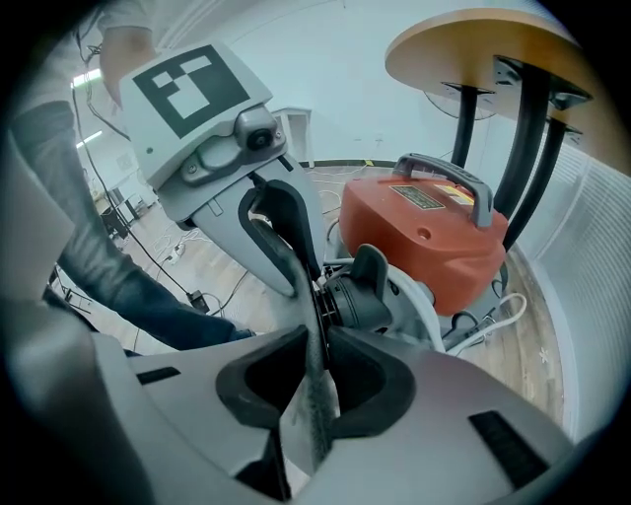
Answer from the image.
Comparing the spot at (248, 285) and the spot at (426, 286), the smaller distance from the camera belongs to the spot at (426, 286).
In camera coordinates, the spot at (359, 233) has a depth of 15 centimeters.
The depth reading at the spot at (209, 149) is 7 centimeters.
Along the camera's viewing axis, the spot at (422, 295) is 10 centimeters out.
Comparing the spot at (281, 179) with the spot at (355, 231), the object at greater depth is the spot at (355, 231).
